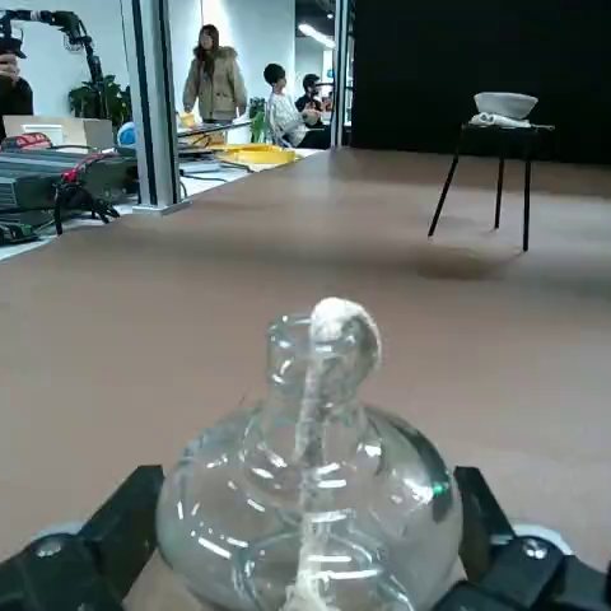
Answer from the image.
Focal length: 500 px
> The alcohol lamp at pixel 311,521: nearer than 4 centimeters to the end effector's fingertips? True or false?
False
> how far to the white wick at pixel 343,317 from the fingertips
Roughly 64 millimeters
